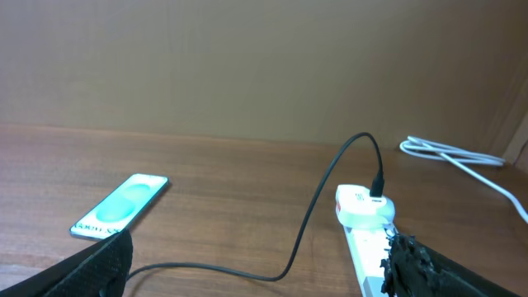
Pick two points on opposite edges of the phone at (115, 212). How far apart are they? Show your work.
Real span ~ 14.4 cm
Opposite edges: (86, 238), (158, 176)
Span in pixels = sqrt((158 - 86)**2 + (238 - 176)**2) = 95 px
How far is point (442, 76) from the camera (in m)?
0.549
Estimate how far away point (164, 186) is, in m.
0.438
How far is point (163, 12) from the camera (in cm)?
52.8
